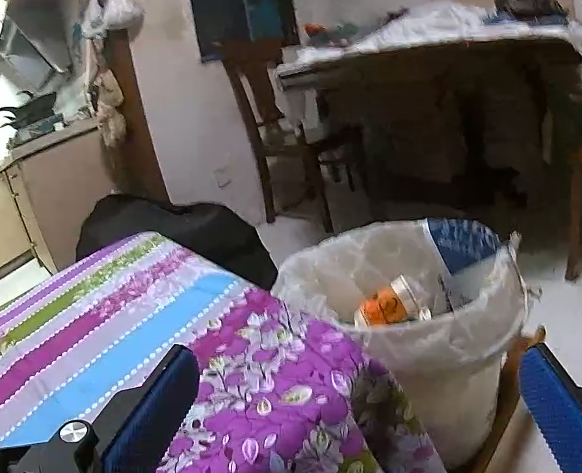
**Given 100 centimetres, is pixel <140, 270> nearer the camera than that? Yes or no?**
yes

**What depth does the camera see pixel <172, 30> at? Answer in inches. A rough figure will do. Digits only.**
64

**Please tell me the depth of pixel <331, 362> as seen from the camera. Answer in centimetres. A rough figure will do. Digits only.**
31

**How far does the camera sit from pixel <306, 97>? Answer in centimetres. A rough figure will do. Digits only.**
139

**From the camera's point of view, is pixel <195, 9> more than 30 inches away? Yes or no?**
yes

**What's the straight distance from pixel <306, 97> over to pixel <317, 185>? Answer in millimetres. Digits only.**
487

